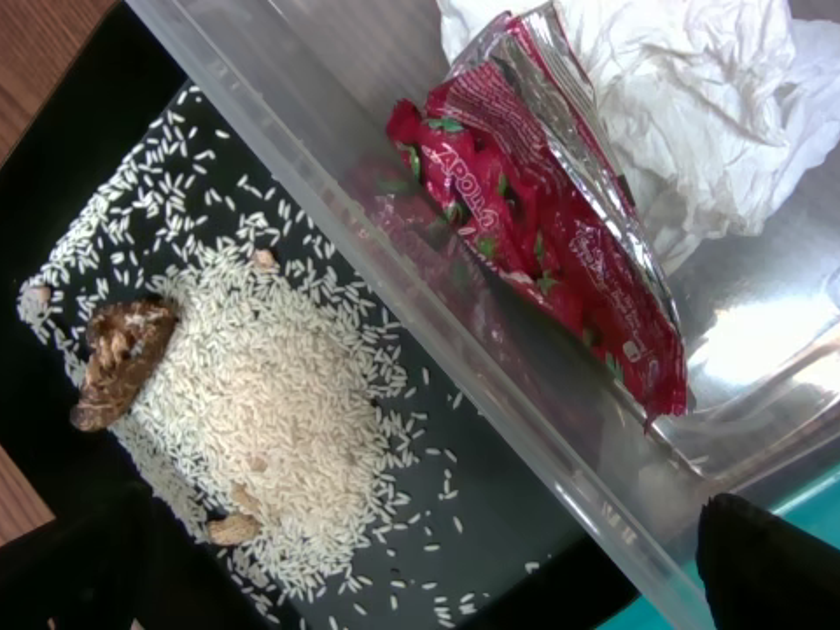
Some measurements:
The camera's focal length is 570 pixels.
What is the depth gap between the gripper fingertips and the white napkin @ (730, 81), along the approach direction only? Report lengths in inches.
4.1 in.

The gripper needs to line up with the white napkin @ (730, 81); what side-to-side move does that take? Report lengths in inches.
3.4 in right.

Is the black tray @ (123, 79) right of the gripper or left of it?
Left.

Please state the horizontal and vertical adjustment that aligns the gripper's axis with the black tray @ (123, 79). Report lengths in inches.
4.8 in left, 2.3 in up.

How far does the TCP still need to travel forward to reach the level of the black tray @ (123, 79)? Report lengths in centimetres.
17.4 cm.

